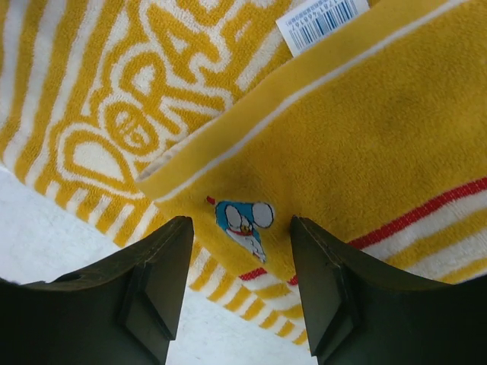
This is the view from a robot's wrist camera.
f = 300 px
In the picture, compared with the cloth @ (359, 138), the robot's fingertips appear lower.
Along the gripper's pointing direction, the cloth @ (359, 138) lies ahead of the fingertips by 25 mm.
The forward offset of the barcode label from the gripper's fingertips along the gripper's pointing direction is 58 mm.
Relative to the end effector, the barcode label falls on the right.
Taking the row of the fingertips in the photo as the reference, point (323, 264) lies below it.
